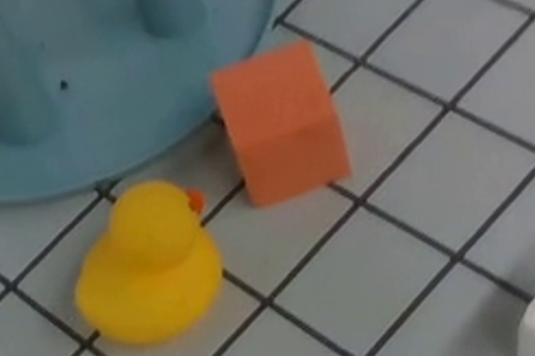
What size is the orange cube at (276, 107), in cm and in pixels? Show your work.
Actual size ≈ 5.0 cm
Opposite edges: (259, 57), (307, 192)
Size in pixels = √((307 − 259)² + (192 − 57)²) = 143 px
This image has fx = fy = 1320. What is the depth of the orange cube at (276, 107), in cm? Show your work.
Distance = focal length × actual size / size in pixels = 1320 × 5.0 / 143 = 46.2 cm
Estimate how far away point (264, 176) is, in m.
0.459
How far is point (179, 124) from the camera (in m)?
0.506
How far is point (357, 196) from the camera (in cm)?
46.6
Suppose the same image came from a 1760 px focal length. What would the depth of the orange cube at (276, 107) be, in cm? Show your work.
Distance = focal length × actual size / size in pixels = 1760 × 5.0 / 143 = 61.5 cm
